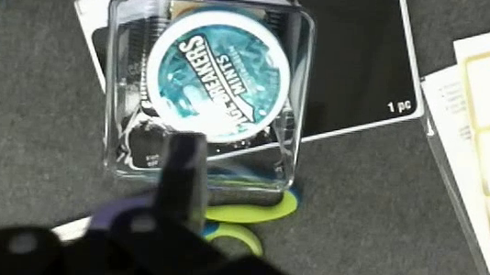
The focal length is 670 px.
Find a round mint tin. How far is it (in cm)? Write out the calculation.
Pixel: (218, 66)
Edge pixels: (151, 51), (286, 98)
Apparent size = √((286 - 151)² + (98 - 51)²) = 143 px
Real size ≈ 7.5 cm
Distance from the camera = focal length · real size / apparent size = 670 · 7.5 / 143 = 35.1 cm
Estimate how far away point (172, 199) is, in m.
0.12
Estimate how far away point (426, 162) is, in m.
0.46
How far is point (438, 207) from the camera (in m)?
0.47
